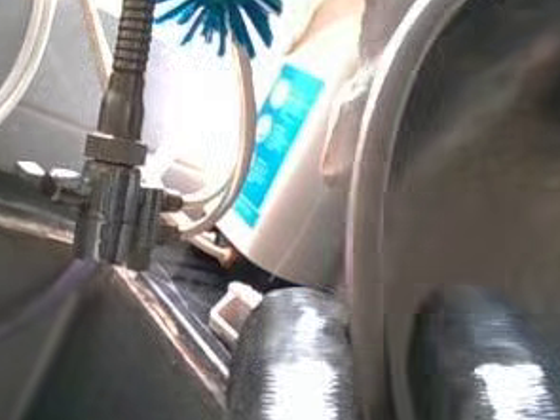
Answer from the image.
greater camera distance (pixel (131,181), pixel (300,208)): Pixel (300,208)
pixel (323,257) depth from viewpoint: 46.3 cm
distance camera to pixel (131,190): 31.3 cm
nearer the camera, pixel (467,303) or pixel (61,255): Pixel (467,303)
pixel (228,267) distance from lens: 48.7 cm
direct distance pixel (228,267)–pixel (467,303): 39.9 cm
